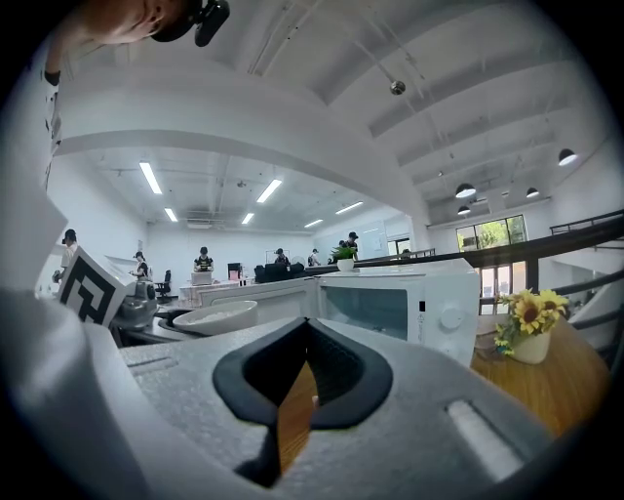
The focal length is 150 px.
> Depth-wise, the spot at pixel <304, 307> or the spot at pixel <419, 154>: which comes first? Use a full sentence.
Of the spot at pixel <304, 307> and the spot at pixel <419, 154>, the shallower in depth is the spot at pixel <304, 307>.
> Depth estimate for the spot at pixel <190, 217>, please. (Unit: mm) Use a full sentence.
Relative to the camera, the spot at pixel <190, 217> sits at a depth of 4317 mm.
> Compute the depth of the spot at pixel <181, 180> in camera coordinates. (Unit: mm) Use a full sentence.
Along the camera's viewing axis, the spot at pixel <181, 180> is 2788 mm out.
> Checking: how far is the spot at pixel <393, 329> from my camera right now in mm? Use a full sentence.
The spot at pixel <393, 329> appears at a camera distance of 433 mm.
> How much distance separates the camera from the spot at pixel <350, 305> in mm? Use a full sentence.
The camera sees the spot at pixel <350, 305> at a depth of 617 mm.
